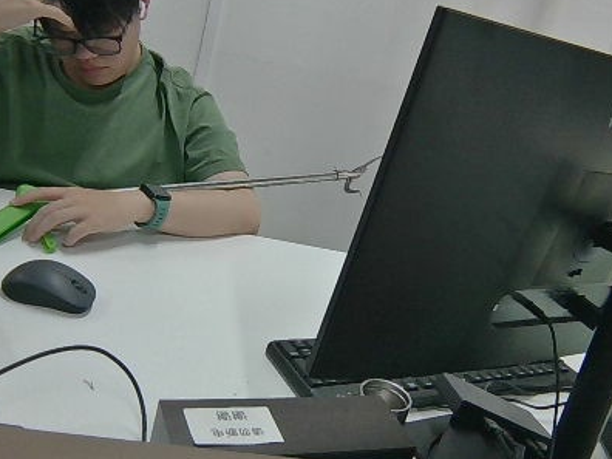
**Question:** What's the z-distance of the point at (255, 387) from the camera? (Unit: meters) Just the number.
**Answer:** 0.81

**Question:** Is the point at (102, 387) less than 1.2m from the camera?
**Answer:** Yes.

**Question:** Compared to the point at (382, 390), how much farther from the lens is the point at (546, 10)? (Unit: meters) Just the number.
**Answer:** 1.25

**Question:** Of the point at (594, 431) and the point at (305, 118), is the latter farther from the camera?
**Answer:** Yes.

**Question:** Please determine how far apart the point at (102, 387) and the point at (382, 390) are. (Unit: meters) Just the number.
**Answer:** 0.29

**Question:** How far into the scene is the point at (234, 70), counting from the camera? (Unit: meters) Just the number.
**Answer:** 2.30

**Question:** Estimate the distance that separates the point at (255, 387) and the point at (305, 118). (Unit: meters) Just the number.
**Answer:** 1.69

